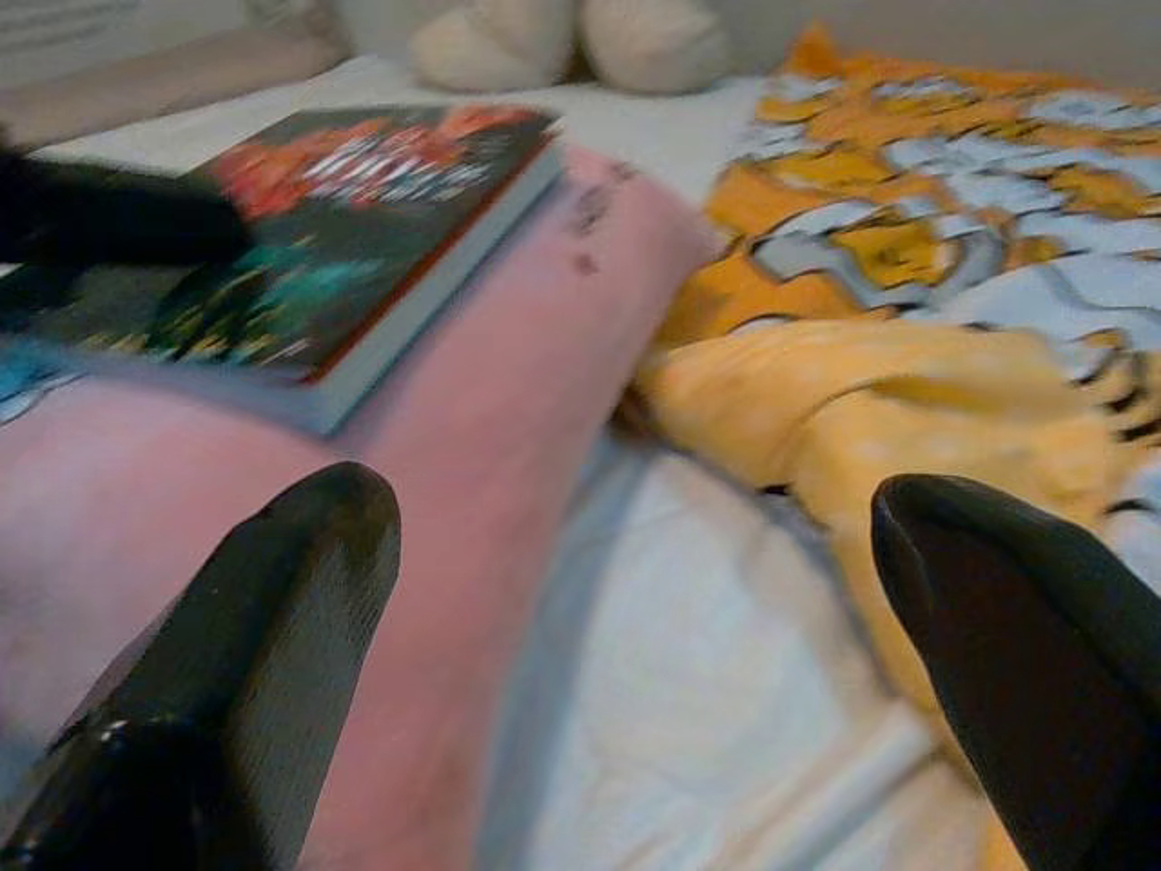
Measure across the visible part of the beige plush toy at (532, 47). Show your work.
Actual span ~ 46.6 cm
Edges: (412, 47), (728, 47)
Span in the image = 728 - 412 = 316 px
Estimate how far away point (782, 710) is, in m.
0.241
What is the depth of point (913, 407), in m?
0.277
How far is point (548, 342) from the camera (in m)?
0.270
